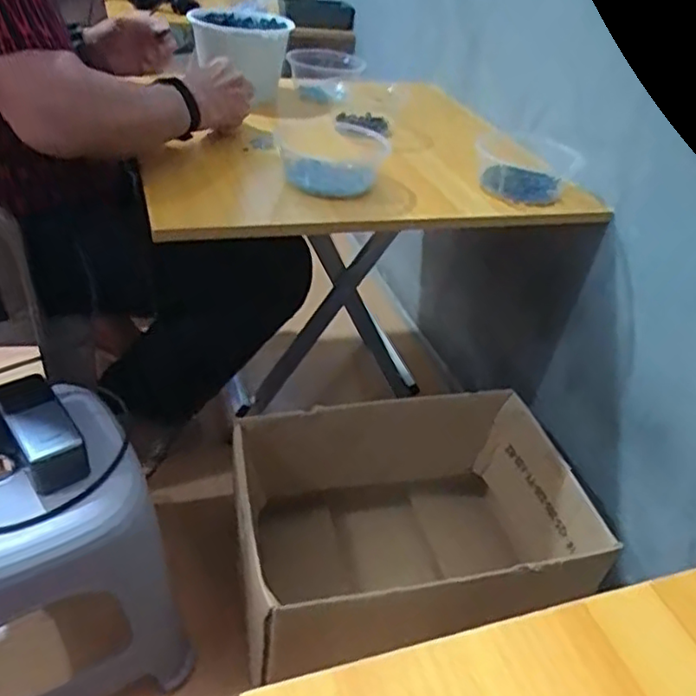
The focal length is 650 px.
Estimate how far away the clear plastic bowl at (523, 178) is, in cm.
89.2
